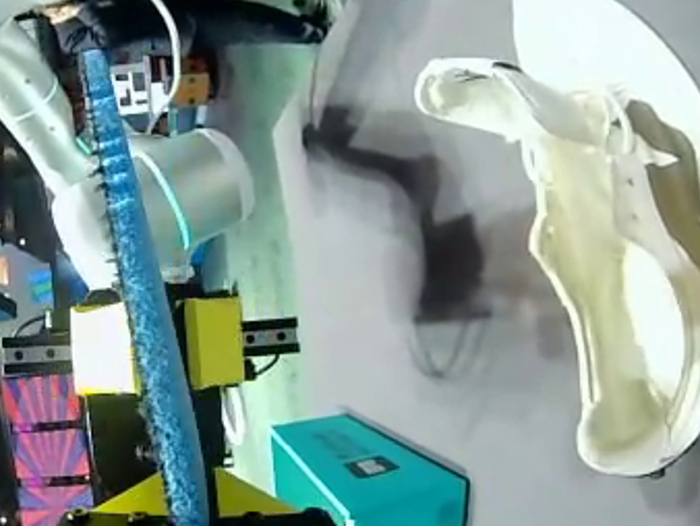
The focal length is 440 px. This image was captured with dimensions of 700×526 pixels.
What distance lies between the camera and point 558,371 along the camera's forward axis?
0.32 metres

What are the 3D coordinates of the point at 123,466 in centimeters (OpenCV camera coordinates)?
(-10.4, 9.8, 17.2)

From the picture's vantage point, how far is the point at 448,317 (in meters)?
0.47

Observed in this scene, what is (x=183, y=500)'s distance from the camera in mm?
69

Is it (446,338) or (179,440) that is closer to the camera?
(179,440)

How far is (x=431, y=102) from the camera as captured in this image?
192 millimetres

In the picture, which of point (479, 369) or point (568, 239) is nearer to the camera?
point (568, 239)

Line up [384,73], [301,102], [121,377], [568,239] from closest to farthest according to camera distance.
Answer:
1. [121,377]
2. [568,239]
3. [384,73]
4. [301,102]

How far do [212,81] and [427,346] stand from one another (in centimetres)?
536.1

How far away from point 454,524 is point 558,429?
0.18 metres

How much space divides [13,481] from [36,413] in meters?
1.27

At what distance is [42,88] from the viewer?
374 millimetres

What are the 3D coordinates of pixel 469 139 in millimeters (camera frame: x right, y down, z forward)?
(120, -118, 404)

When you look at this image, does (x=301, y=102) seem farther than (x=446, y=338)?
Yes

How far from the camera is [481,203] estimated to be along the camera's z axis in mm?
403

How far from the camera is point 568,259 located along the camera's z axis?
0.691 ft

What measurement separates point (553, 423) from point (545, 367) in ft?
0.15

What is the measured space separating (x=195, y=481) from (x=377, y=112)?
541 millimetres

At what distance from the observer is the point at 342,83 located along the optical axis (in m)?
0.63

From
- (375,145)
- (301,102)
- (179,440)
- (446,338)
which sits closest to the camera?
(179,440)

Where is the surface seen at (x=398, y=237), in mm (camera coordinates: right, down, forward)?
(62, -33, 550)

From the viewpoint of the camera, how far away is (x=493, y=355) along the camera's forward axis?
15.75 inches

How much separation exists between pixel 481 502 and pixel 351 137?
50.5 centimetres
